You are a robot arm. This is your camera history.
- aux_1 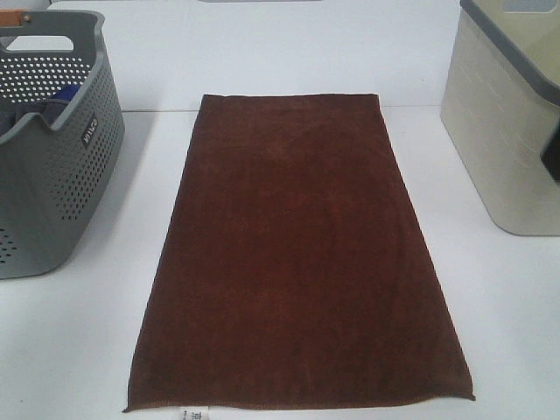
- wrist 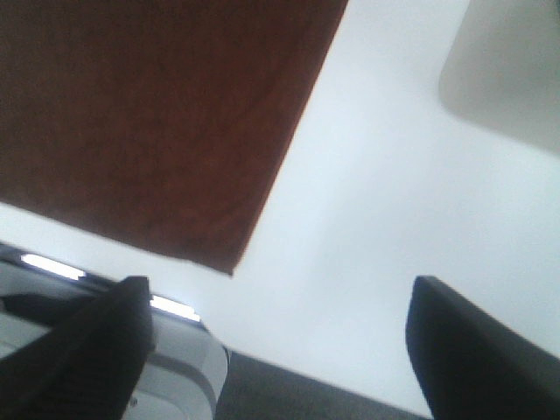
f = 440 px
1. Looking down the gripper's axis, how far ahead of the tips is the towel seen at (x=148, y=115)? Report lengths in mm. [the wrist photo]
288 mm.
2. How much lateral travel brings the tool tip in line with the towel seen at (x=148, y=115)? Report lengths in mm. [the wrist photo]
Left 110 mm.
